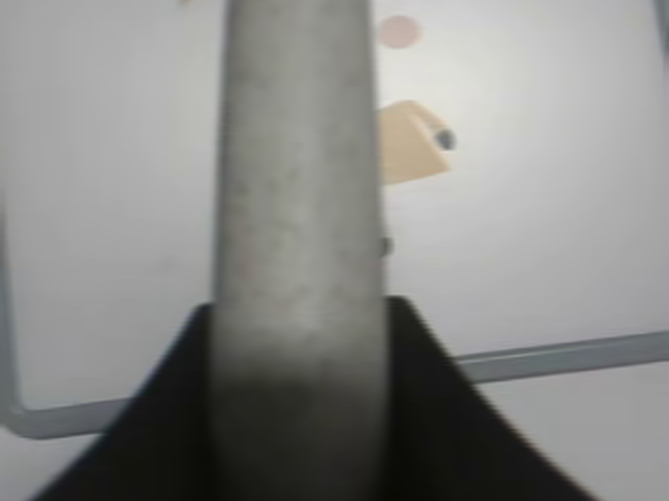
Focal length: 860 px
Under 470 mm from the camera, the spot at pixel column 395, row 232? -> Yes
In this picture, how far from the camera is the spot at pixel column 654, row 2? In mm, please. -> 261
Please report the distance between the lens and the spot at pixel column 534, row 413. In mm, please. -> 263
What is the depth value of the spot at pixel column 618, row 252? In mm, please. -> 259
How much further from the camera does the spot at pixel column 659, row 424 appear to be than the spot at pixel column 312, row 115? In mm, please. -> 175
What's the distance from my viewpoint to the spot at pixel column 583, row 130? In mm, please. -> 260
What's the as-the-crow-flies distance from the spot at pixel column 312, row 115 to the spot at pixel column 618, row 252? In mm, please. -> 193
